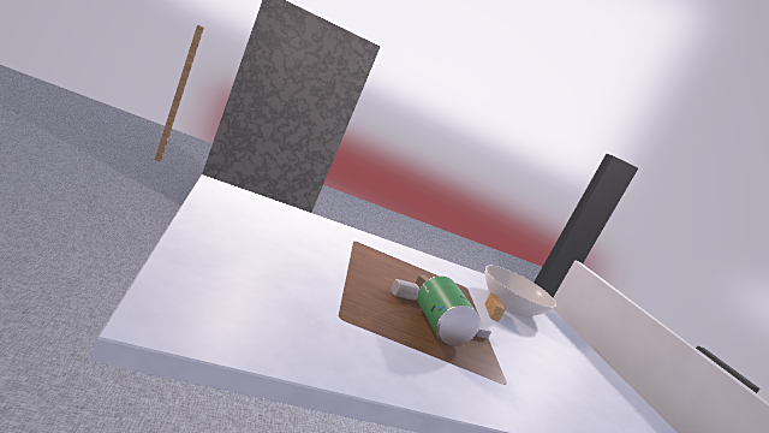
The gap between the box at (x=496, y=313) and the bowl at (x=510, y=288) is 0.5 in.
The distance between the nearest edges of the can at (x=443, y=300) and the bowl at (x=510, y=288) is 8.0 in.
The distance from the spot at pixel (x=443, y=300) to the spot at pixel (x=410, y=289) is 4.0 in.
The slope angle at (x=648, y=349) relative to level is 90 degrees.
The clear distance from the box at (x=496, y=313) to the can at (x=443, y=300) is 5.3 in.
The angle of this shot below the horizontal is 14 degrees.
